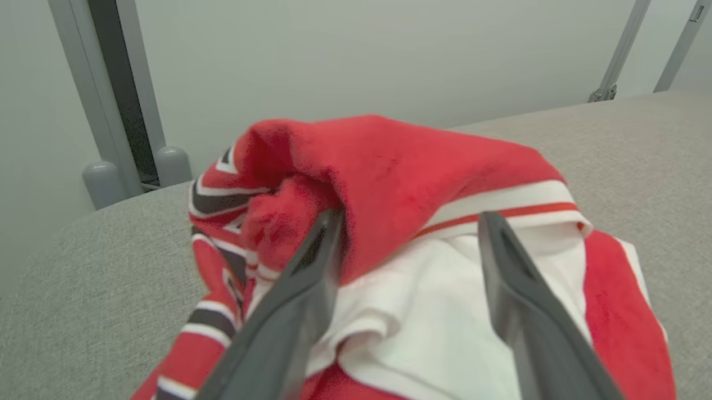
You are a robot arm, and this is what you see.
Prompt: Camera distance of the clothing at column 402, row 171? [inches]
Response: 4.8 inches

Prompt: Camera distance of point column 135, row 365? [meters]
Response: 0.205 meters

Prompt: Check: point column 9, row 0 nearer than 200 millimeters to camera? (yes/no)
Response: No

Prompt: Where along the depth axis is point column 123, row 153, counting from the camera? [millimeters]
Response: 547 millimeters

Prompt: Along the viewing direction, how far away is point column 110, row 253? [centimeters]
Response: 27.7 centimeters

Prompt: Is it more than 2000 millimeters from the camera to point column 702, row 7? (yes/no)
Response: No

